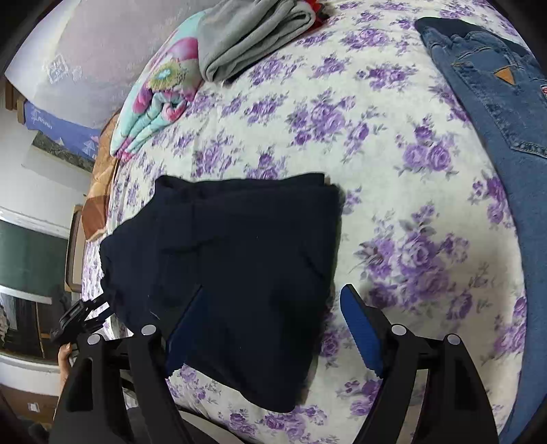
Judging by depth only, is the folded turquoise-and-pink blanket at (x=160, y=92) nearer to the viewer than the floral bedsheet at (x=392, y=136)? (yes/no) no
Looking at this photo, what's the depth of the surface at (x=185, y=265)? I'd estimate 21.9 cm.
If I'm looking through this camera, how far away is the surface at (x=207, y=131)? It's about 29.7 cm away.
